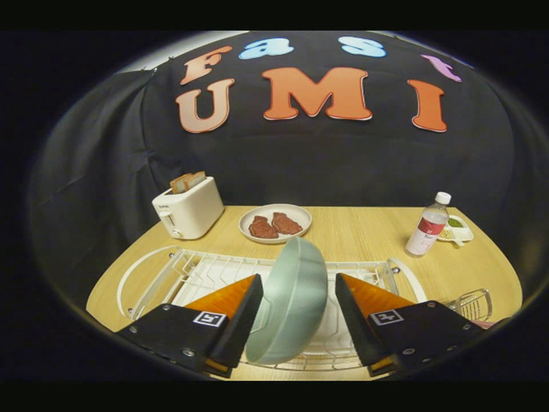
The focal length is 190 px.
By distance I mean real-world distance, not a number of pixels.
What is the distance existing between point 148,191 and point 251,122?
63.6 centimetres

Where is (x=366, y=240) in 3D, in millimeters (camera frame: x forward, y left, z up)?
(412, -223, -96)

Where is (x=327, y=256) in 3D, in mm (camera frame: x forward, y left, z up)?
(378, -114, -125)

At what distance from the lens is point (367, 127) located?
487 mm

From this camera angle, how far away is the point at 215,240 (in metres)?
0.492

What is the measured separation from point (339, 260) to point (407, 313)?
31.9 centimetres

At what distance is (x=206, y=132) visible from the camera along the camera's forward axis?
2.092ft

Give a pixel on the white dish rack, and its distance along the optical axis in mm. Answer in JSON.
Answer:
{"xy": [174, 274], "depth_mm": 355}

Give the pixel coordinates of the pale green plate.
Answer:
(291, 303)

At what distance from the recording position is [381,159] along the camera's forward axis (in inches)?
20.64

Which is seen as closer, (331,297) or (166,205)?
(331,297)

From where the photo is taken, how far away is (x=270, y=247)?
43.7 cm

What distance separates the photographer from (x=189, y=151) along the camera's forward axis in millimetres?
699

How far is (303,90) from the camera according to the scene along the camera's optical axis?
0.480 metres

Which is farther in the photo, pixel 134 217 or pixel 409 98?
pixel 134 217

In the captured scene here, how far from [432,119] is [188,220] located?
0.837 metres

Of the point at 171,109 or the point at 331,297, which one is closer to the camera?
the point at 331,297

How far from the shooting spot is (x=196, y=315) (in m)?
0.072

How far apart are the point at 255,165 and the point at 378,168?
1.389ft
